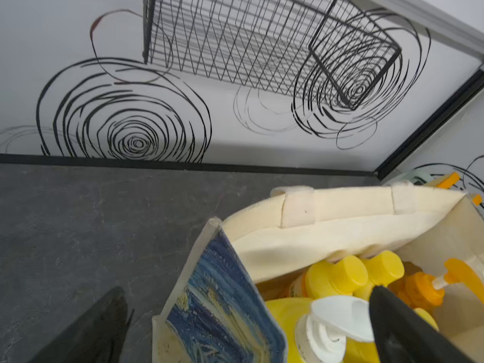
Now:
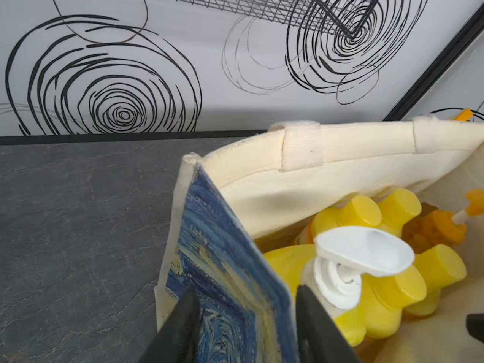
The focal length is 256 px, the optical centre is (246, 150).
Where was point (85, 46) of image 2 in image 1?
[113, 83]
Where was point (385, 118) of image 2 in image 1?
[378, 167]
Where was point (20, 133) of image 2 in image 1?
[41, 152]
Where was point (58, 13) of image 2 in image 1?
[94, 55]
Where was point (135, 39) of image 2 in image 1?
[158, 80]
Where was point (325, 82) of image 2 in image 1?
[326, 129]
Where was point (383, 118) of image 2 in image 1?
[376, 167]
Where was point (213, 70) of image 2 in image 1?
[224, 111]
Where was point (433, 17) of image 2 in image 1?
[428, 81]
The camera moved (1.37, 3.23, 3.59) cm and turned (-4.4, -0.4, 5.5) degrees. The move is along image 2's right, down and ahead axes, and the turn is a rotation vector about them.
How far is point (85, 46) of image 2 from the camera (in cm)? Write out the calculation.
In image 1: (113, 83)
Lens distortion: small, but non-square pixels can throw off triangulation
Depth ≈ 39.6 cm
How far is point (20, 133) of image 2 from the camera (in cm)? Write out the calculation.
In image 1: (41, 152)
Lens distortion: small
With the camera's turn undone = (41, 152) rotated by (4.4, 0.4, -5.5) degrees = (44, 152)
Parallax in x = 44 - 20 = 24 px
Pixels from centre = 44 - 246 = -202 px
Depth = (focal length · move right - pixels from centre · move ahead) / parallax = (256 · 1.37 - (-202) · 3.59) / 24 = (350.72 - (-725.18)) / 24 = 1075.9 / 24 = 44.8 cm
